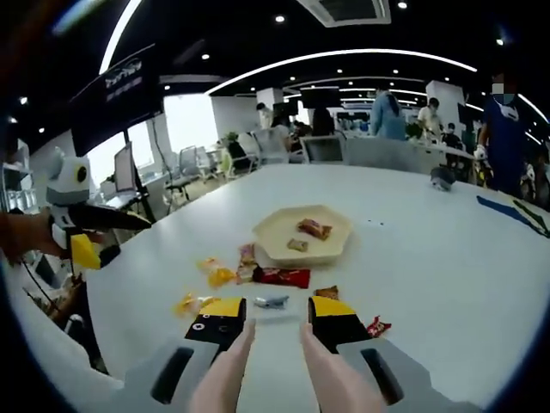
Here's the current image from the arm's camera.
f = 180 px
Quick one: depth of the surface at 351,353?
Approx. 5.1cm.
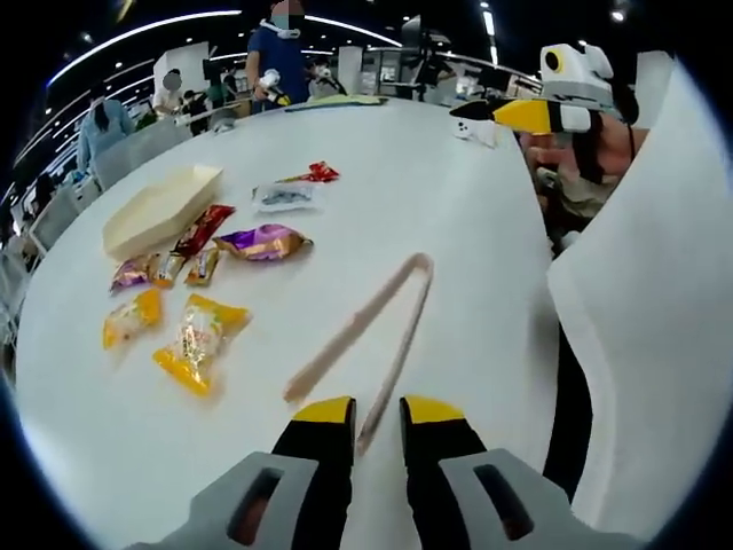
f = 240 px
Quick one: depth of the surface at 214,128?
Approx. 60.4cm.
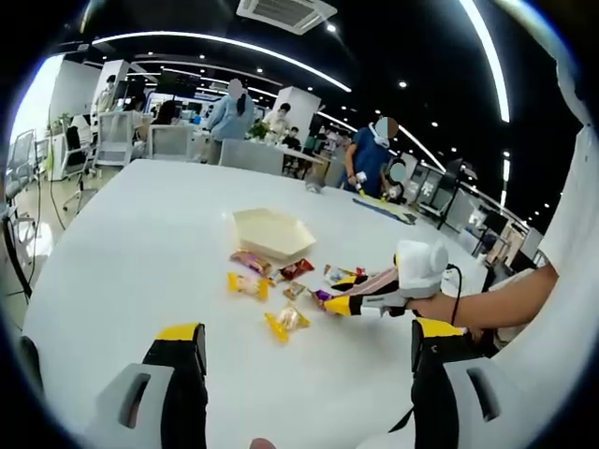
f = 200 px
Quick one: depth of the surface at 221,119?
Approx. 192.3cm.
